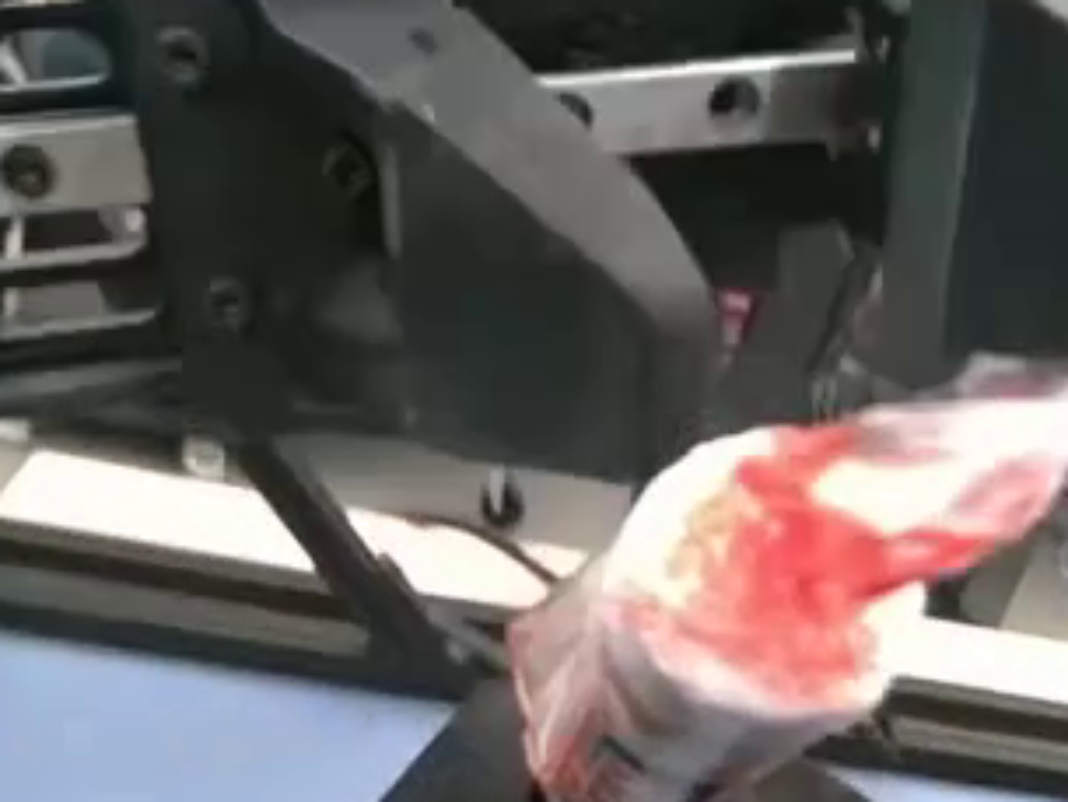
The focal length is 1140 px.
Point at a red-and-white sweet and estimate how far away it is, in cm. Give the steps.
Position in the image: (772, 611)
Edge pixels: (731, 436), (887, 685)
Apparent span = sqrt((887 - 731)**2 + (685 - 436)**2) = 294 px
Real span ~ 1.7 cm
Depth = focal length * real span / apparent span = 1140 * 1.7 / 294 = 6.6 cm
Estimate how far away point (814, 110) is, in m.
0.13
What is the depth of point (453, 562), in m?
0.64
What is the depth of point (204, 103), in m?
0.11
